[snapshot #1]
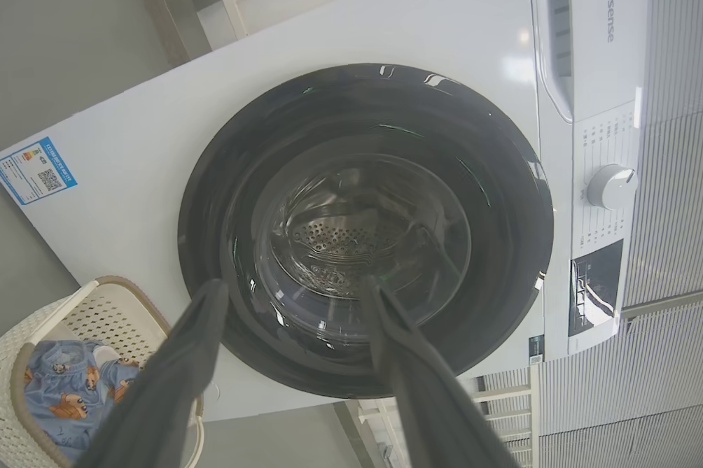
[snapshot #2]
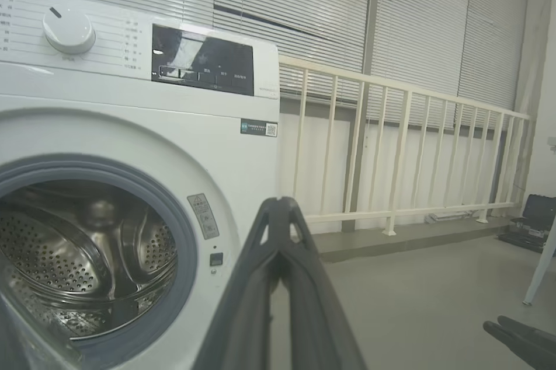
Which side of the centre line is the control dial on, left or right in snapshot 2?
left
